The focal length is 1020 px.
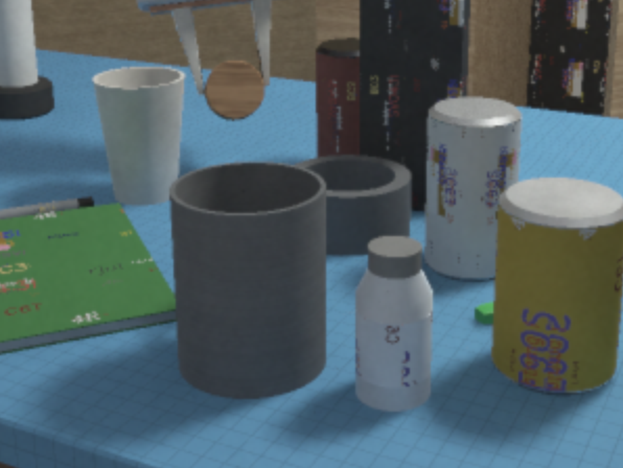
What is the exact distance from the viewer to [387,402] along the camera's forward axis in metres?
0.586

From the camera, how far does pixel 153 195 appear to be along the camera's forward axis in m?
0.886

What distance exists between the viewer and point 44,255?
77.0 centimetres

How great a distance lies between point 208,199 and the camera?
2.093ft

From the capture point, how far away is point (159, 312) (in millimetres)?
684

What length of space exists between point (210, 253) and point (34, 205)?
1.115ft

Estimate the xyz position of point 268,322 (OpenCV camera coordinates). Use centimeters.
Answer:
(-2.4, 5.0, 58.5)

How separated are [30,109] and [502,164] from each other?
0.621 meters

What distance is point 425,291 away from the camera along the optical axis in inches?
22.53

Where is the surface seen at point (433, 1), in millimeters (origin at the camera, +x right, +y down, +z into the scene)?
(97, -184, 797)

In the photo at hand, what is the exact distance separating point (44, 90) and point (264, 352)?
0.652m

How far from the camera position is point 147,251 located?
0.775 meters

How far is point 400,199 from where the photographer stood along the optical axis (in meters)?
0.787

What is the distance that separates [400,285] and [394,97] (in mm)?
307

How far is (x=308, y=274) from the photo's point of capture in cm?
59.0

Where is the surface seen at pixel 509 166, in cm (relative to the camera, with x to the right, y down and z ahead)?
(13.8, -4.7, 71.0)
